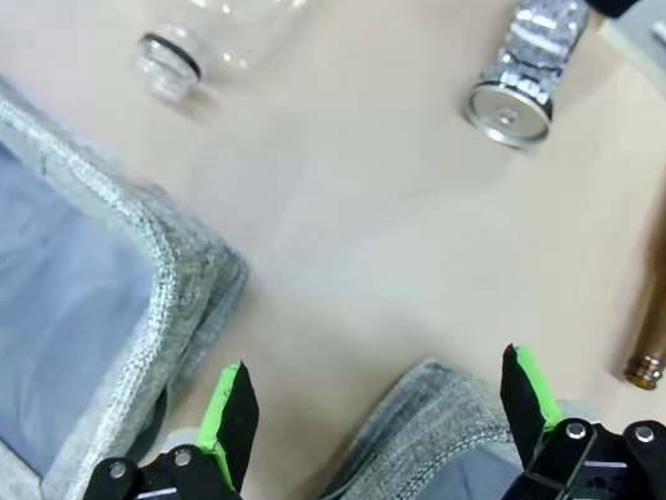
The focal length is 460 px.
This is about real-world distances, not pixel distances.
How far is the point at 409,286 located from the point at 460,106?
117 mm

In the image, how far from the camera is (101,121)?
0.255 meters

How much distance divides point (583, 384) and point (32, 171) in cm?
37.5

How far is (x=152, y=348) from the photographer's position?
5.42 inches

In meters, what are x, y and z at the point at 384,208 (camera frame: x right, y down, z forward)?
(0.029, -0.024, 0.260)

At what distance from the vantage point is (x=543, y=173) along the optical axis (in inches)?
10.59

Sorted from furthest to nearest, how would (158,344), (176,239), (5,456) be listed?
(5,456) > (176,239) > (158,344)

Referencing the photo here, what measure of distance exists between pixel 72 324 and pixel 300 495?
0.164m

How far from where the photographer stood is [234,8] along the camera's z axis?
0.268 metres

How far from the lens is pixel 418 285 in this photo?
0.256 meters

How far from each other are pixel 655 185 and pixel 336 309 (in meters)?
0.247

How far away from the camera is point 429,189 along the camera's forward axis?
10.34 inches

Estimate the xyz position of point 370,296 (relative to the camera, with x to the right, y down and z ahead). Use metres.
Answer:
(0.021, 0.026, 0.254)

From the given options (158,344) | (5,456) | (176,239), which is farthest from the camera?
(5,456)

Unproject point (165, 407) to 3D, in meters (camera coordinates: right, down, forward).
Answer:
(-0.086, 0.079, 0.214)

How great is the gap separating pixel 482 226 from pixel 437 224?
0.093 ft

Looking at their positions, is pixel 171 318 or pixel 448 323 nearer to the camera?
pixel 171 318

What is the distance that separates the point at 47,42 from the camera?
0.849 ft

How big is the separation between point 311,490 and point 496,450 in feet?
0.358

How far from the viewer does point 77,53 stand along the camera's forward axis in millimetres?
259

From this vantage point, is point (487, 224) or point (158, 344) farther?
point (487, 224)

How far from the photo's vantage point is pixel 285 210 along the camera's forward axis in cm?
25.6
